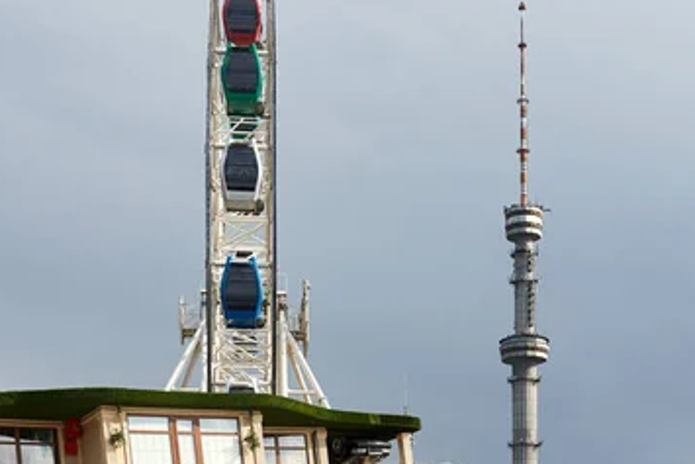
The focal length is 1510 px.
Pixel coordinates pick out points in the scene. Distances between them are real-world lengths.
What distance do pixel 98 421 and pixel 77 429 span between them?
1.37 meters

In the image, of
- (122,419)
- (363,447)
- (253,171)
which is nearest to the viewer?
(122,419)

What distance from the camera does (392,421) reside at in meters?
39.3

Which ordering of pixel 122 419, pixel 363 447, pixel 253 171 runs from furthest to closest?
pixel 253 171 → pixel 363 447 → pixel 122 419

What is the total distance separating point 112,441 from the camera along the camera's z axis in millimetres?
33967

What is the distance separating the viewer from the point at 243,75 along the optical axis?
59.8m

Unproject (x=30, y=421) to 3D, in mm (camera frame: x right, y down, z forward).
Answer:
(-7370, 4417, 35296)

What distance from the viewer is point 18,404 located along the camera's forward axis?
3384 cm

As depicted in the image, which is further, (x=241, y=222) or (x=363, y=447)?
(x=241, y=222)

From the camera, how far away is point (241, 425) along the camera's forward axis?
35912mm

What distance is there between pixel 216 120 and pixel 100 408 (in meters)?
27.0

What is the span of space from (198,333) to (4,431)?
25344mm

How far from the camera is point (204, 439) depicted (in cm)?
3543

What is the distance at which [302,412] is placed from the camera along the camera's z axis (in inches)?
1462

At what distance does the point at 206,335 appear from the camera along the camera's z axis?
6021 centimetres

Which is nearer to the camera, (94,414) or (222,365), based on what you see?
(94,414)

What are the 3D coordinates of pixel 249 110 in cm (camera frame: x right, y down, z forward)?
(-387, -480, 6025)

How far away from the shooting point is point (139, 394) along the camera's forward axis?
112 feet

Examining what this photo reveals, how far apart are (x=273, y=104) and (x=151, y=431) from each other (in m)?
27.1

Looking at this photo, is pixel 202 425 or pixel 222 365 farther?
pixel 222 365

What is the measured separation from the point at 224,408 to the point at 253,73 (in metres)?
26.3

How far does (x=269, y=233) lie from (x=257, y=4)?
363 inches

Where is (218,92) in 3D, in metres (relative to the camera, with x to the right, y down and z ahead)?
(-5.09, -5.48, 60.12)
